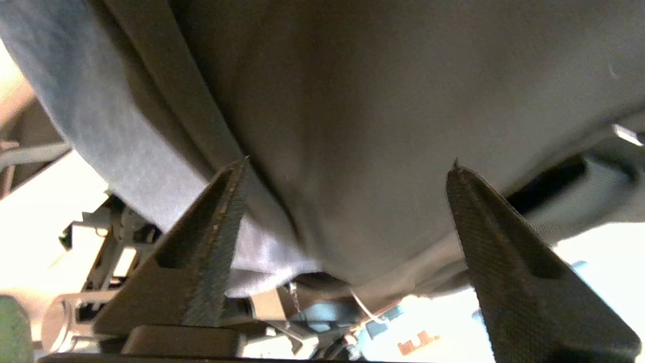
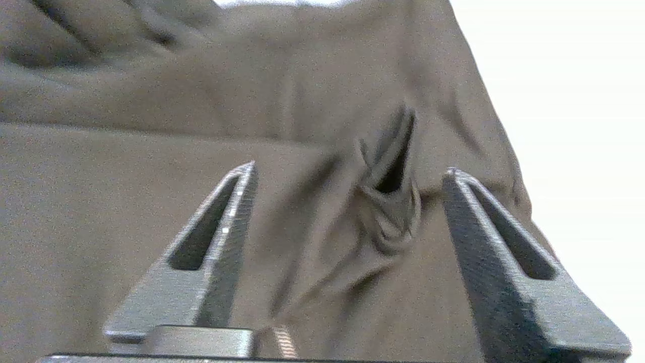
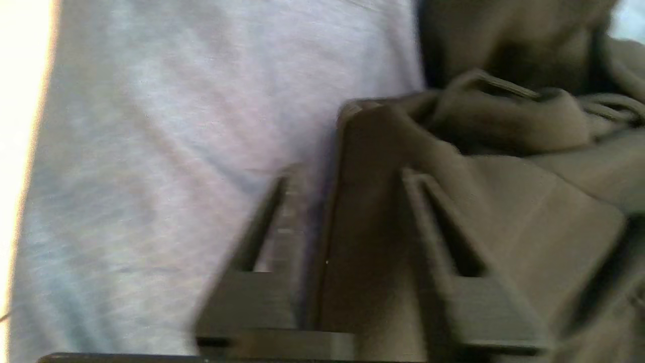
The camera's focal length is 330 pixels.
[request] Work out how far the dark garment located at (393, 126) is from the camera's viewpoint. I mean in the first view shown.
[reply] Approximately 0.151 m.
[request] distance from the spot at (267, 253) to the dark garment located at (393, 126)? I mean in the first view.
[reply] Looks like 0.098 m.
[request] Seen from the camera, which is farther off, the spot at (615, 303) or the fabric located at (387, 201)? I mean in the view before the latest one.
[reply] The spot at (615, 303) lies farther out.
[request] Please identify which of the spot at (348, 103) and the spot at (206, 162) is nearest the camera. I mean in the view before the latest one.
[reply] Looks like the spot at (206, 162).
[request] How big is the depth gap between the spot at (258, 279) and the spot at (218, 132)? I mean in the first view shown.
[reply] About 0.048 m further away.
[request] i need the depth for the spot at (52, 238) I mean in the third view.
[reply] It's roughly 0.158 m from the lens.
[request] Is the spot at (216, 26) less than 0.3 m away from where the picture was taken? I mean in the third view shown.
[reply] Yes
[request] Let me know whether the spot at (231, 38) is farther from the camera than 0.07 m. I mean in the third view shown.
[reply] Yes
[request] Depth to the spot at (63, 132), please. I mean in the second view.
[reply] Approximately 0.241 m.
